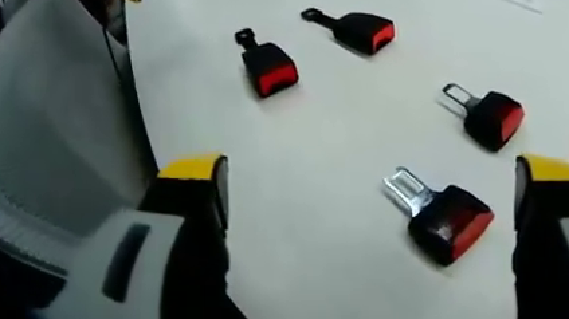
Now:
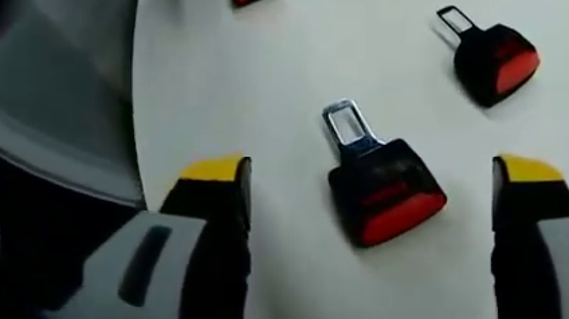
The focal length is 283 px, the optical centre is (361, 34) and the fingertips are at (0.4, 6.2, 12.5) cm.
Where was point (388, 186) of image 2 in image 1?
[458, 217]
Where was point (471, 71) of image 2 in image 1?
[480, 130]
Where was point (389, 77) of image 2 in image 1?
[419, 145]
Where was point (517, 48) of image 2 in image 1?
[508, 107]
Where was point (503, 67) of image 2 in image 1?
[503, 122]
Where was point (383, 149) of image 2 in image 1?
[441, 195]
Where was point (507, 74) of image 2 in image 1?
[506, 127]
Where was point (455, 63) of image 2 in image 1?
[465, 126]
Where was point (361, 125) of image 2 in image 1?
[417, 181]
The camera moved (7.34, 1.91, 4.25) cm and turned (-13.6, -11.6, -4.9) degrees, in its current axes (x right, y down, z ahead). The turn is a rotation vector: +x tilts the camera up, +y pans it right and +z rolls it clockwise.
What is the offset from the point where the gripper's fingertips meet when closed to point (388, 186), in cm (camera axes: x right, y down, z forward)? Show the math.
In image 1: (458, 217)
Lens distortion: too large to triangulate
Depth by eye ≈ 11.7 cm
Right of the camera ≈ 1.2 cm
Down from the camera ≈ 7.0 cm
From the fingertips = (right, down, depth) - fingertips = (1.2, 7.0, 11.7) - (0.4, 6.2, 12.5) = (0.8, 0.8, -0.8) cm
If I closed now, would that point be between the fingertips? yes
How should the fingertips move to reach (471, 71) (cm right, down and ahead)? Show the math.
In image 1: (480, 130)
Lens distortion: too large to triangulate
Depth by eye ≈ 17.1 cm
Right of the camera ≈ 7.1 cm
Down from the camera ≈ 2.4 cm
From the fingertips = (right, down, depth) - fingertips = (7.1, 2.4, 17.1) - (0.4, 6.2, 12.5) = (6.7, -3.8, 4.6) cm
If I closed now, would that point be between the fingertips? no
